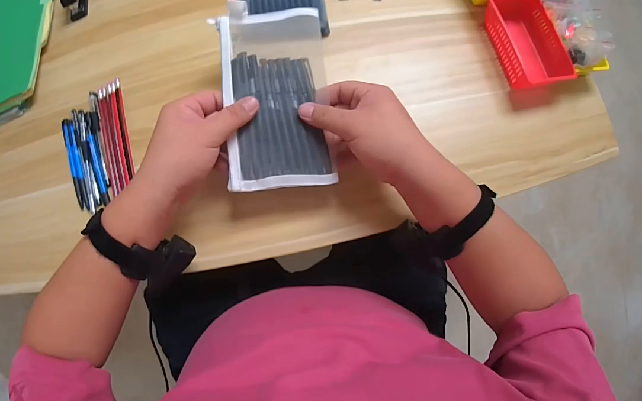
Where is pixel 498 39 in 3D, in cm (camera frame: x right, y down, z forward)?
(27.8, -23.4, 46.9)

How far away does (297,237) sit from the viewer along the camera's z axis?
425 mm

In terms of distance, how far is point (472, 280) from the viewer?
362mm

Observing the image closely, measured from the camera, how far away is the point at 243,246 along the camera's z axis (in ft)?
1.36

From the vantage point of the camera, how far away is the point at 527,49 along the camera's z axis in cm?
50.7

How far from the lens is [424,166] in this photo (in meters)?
0.34

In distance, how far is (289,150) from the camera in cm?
38.6

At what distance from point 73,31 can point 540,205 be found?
153.6 centimetres

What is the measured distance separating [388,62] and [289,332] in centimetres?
36.6

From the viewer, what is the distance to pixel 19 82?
39.9cm

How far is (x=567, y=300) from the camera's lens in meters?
0.31

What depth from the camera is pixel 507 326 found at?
0.35m

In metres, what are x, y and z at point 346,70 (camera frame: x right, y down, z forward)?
(0.037, -0.173, 0.469)

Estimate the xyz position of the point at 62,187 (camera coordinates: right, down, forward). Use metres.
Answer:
(-0.351, -0.011, 0.410)

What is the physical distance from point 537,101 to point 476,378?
1.348ft

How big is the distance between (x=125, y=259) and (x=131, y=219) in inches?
1.62
